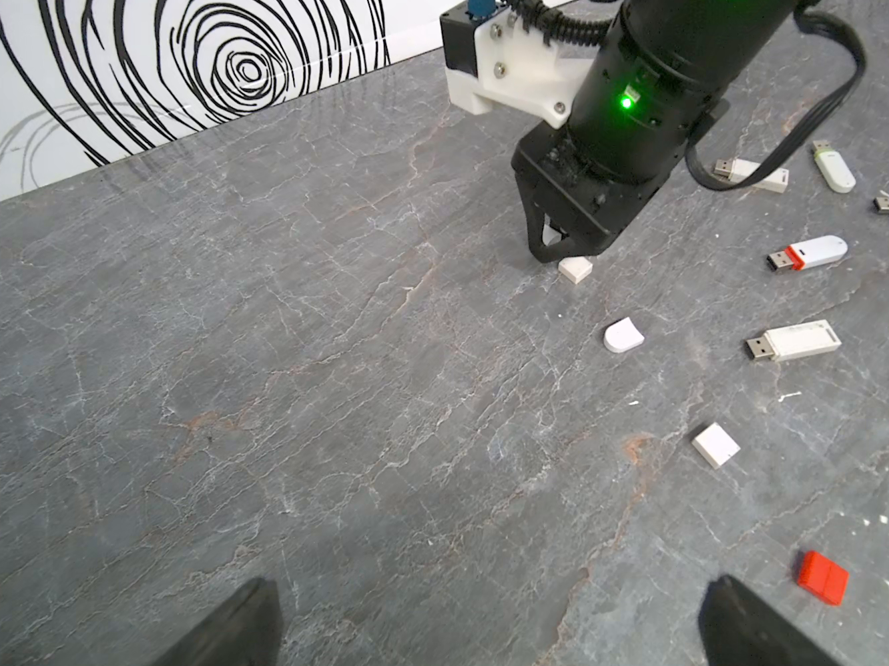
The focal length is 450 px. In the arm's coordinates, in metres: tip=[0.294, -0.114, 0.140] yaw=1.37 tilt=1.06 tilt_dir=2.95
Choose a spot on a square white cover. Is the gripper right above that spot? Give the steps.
Square white cover: pixel (716, 443)
Where the gripper would land: (496, 633)
Gap right in the image ~ 0.121 m
Gap up in the image ~ 0.082 m
Image right, in the arm's axes = (cos(yaw), sin(yaw)) = (cos(1.37), sin(1.37)) = (0.199, 0.980)
Image up, in the arm's axes = (-sin(yaw), cos(yaw)) = (-0.980, 0.199)
Move = gap right * image right + gap up * image up = 0.121 * (0.199, 0.980) + 0.082 * (-0.980, 0.199) = (-0.056, 0.135) m
New position = tip + move = (0.294, -0.114) + (-0.056, 0.135) = (0.238, 0.021) m
Length of the move = sqrt((-0.056)**2 + 0.135**2) = 0.146 m
Lined up (within 0.02 m)? 0.146 >= 0.02, so no
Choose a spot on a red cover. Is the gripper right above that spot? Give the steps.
Red cover: pixel (824, 577)
Where the gripper would land: (496, 633)
Gap right in the image ~ 0.155 m
Gap up in the image ~ 0.019 m
Image right, in the arm's axes = (cos(yaw), sin(yaw)) = (cos(1.37), sin(1.37)) = (0.199, 0.980)
Image up, in the arm's axes = (-sin(yaw), cos(yaw)) = (-0.980, 0.199)
Move = gap right * image right + gap up * image up = 0.155 * (0.199, 0.980) + 0.019 * (-0.980, 0.199) = (0.012, 0.156) m
New position = tip + move = (0.294, -0.114) + (0.012, 0.156) = (0.306, 0.042) m
Length of the move = sqrt(0.012**2 + 0.156**2) = 0.156 m
Lined up (within 0.02 m)? 0.156 >= 0.02, so no
